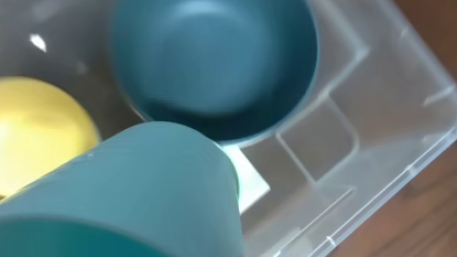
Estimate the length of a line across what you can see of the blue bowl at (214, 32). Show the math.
Physical size ≈ 16.5 cm
Opposite edges: (111, 56), (317, 56)
Apparent size = 317 - 111 = 206 px
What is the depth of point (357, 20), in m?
0.34
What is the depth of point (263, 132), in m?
0.28
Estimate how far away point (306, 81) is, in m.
0.29
